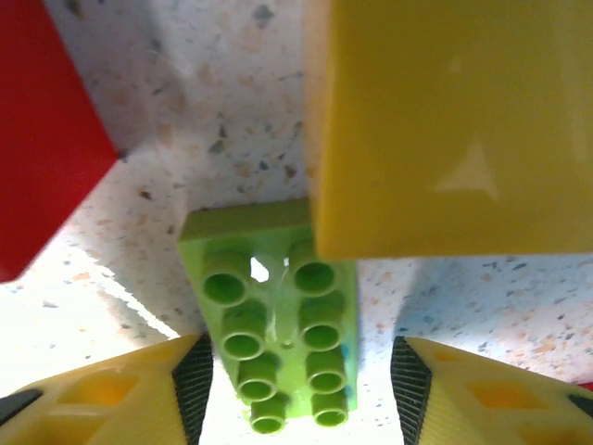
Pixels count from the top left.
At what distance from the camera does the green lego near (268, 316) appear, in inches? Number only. 2.9
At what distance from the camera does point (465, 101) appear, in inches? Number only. 1.2
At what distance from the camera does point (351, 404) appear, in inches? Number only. 3.9
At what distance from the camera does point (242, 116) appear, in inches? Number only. 2.4
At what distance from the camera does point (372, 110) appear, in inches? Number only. 1.2
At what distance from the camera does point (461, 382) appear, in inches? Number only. 2.6
